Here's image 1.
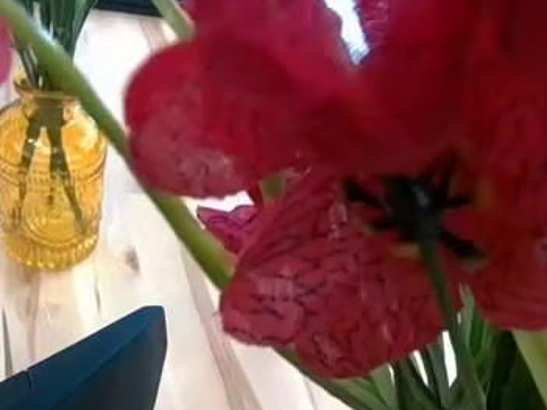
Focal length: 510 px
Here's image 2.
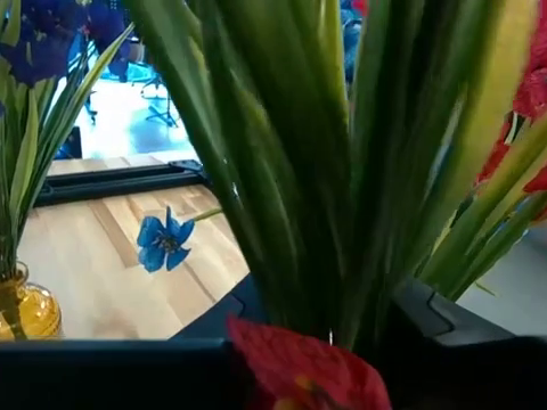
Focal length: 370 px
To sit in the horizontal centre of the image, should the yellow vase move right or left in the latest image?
Right
